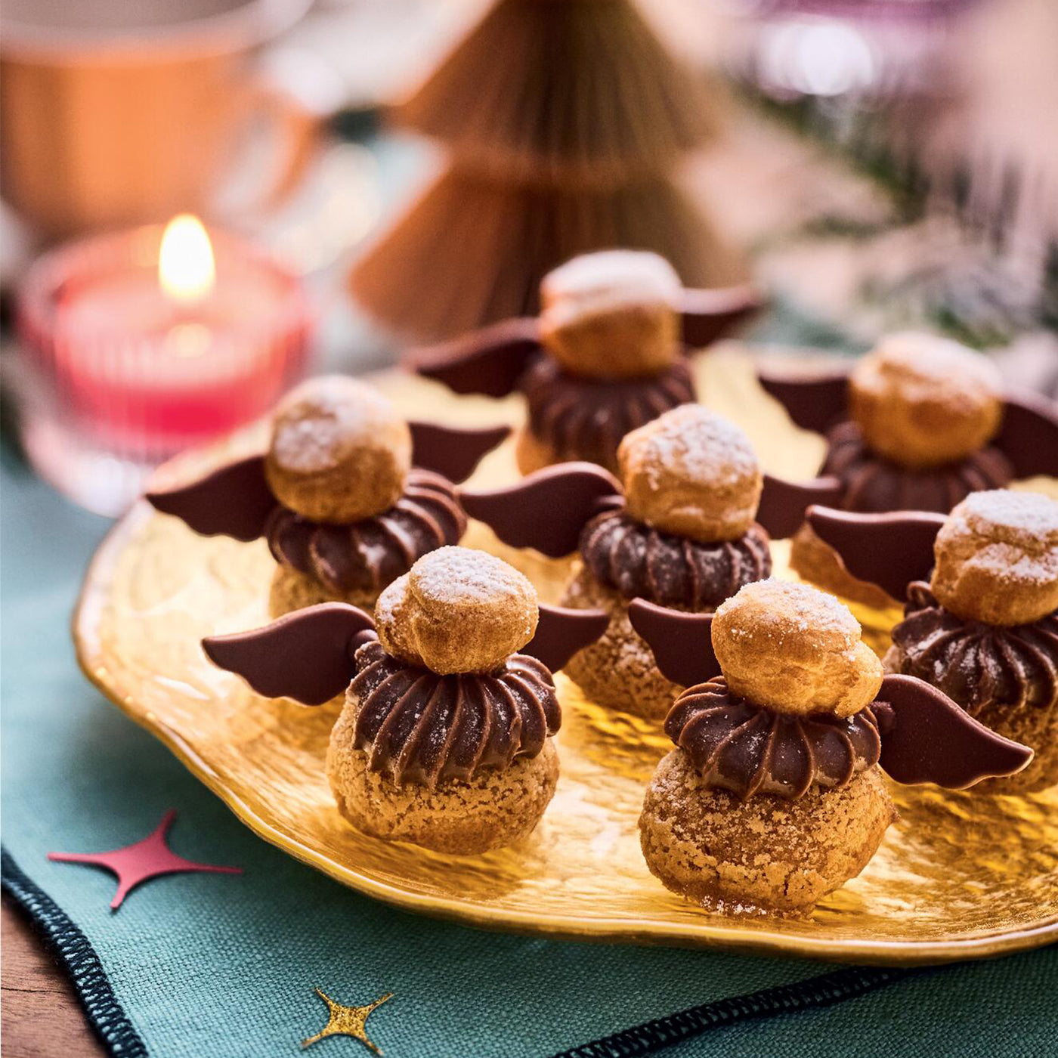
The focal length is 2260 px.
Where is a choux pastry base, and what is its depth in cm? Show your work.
Location: (758, 840)
Edge pixels: (641, 838), (880, 840)
Span in pixels = sqrt((880 - 641)**2 + (840 - 838)**2) = 239 px
True span ~ 4.1 cm
Depth = focal length * true span / span in pixels = 2260 * 4.1 / 239 = 38.8 cm
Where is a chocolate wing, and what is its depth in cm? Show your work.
Location: (295, 653)
Edge pixels: (215, 663), (373, 627)
Span in pixels = sqrt((373 - 215)**2 + (663 - 627)**2) = 162 px
True span ~ 3.0 cm
Depth = focal length * true span / span in pixels = 2260 * 3.0 / 162 = 41.9 cm
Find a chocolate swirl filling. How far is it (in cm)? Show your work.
Location: (768, 744)
Edge pixels: (664, 727), (876, 761)
Span in pixels = sqrt((876 - 664)**2 + (761 - 727)**2) = 215 px
True span ~ 3.7 cm
Depth = focal length * true span / span in pixels = 2260 * 3.7 / 215 = 38.9 cm
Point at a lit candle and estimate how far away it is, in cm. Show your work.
Location: (151, 351)
Edge pixels: (24, 436), (278, 267)
Span in pixels = sqrt((278 - 24)**2 + (436 - 267)**2) = 305 px
True span ~ 7.4 cm
Depth = focal length * true span / span in pixels = 2260 * 7.4 / 305 = 54.8 cm
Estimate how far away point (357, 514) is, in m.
0.446
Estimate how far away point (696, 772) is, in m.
0.396
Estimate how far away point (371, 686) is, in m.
0.405
